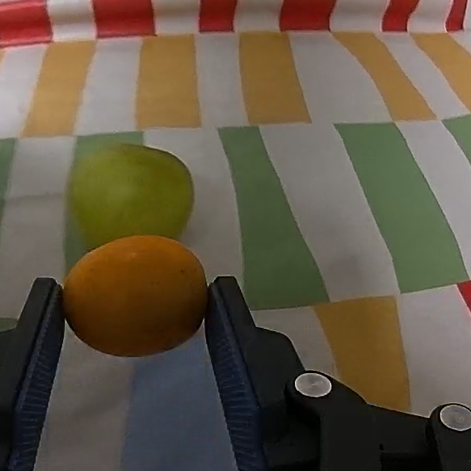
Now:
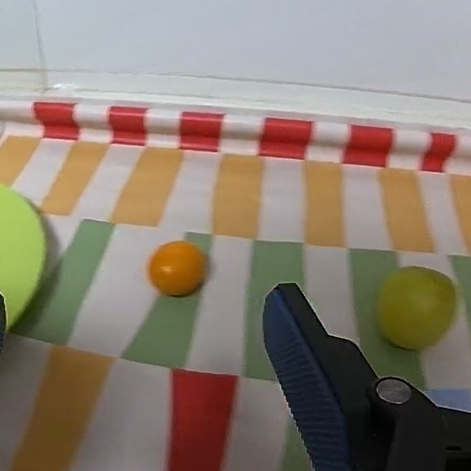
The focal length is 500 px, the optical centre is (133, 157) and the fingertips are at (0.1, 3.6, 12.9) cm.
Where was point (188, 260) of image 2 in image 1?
out of view
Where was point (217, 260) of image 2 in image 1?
out of view
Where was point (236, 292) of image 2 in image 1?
out of view
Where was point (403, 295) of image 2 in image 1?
[94, 182]
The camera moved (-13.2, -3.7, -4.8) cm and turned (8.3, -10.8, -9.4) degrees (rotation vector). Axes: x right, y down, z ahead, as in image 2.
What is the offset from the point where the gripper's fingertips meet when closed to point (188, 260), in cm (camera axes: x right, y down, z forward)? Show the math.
Same point in image 1: out of view, so can't triangulate
Depth ≈ 29.7 cm
Right of the camera = (x - centre x) × depth / focal length = (188 - 133) × 29.7 / 500 = 3.3 cm
Down from the camera = (y - centre y) × depth / focal length = (260 - 157) × 29.7 / 500 = 6.1 cm
From the fingertips = (right, down, depth) - fingertips = (3.3, 6.1, 29.7) - (0.1, 3.6, 12.9) = (3.2, 2.5, 16.8) cm
Would closing now pinch that exact spot? no
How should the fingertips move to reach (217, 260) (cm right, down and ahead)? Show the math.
Same point in image 1: out of view, so can't triangulate
Depth ≈ 32.9 cm
Right of the camera ≈ 5.7 cm
Down from the camera ≈ 7.0 cm
From the fingertips = (right, down, depth) - fingertips = (5.7, 7.0, 32.9) - (0.1, 3.6, 12.9) = (5.6, 3.4, 20.0) cm
Would closing now pinch that exact spot? no
